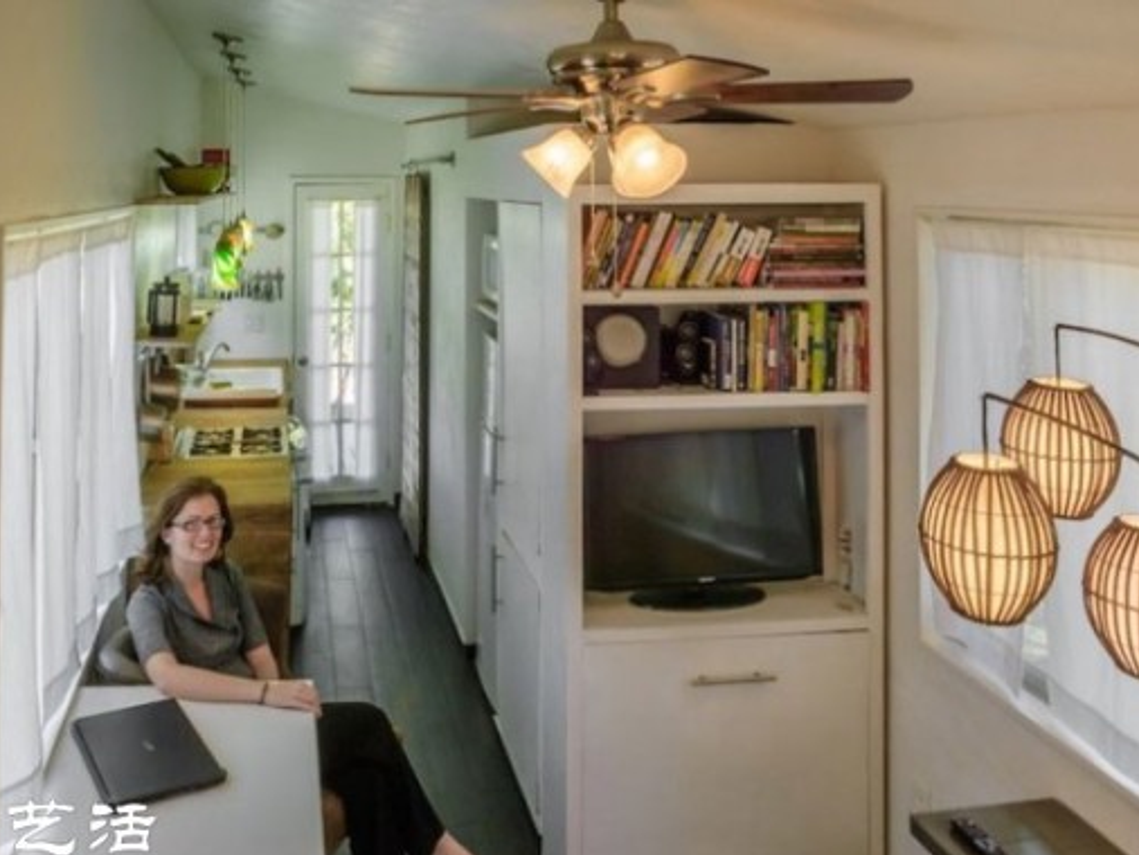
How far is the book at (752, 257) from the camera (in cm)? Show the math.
Edges: (767, 228), (743, 287)
Real size ≈ 18.4 cm
Size in the image = sqrt((767 - 743)^2 + (287 - 228)^2) = 64 px
Focal length ≈ 1260 px
Distance = focal length * real size / size in the image = 1260 * 18.4 / 64 = 362.2 cm
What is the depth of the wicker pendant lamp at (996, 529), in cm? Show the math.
Edges: (987, 452), (987, 626)
Real size ≈ 26.7 cm
Size in the image = 626 - 452 = 174 px
Distance = focal length * real size / size in the image = 1260 * 26.7 / 174 = 193.3 cm
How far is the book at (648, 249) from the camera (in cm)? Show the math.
Edges: (666, 211), (636, 288)
Real size ≈ 23.7 cm
Size in the image = sqrt((666 - 636)^2 + (288 - 211)^2) = 83 px
Distance = focal length * real size / size in the image = 1260 * 23.7 / 83 = 359.8 cm
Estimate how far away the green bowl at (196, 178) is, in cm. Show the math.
Edges: (159, 177), (228, 177)
Real size ≈ 26.6 cm
Size in the image = 228 - 159 = 69 px
Distance = focal length * real size / size in the image = 1260 * 26.6 / 69 = 485.7 cm
